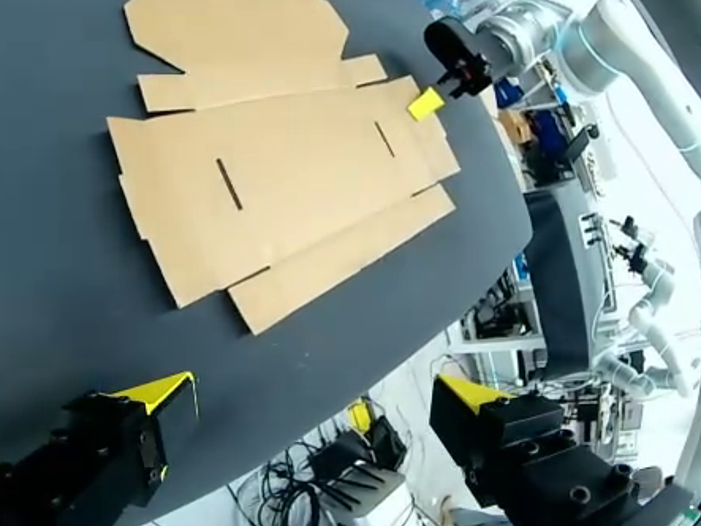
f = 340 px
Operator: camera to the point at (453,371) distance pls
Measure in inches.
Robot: 65.7 inches from the camera.
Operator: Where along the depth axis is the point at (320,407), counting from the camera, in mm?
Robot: I'd say 244 millimetres.
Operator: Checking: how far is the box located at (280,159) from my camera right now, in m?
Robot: About 0.263 metres.
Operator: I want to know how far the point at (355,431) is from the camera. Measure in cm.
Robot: Roughly 103.5 centimetres from the viewpoint.
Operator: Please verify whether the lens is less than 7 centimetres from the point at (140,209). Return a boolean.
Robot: False
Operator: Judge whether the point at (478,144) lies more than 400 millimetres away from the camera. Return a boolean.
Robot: True
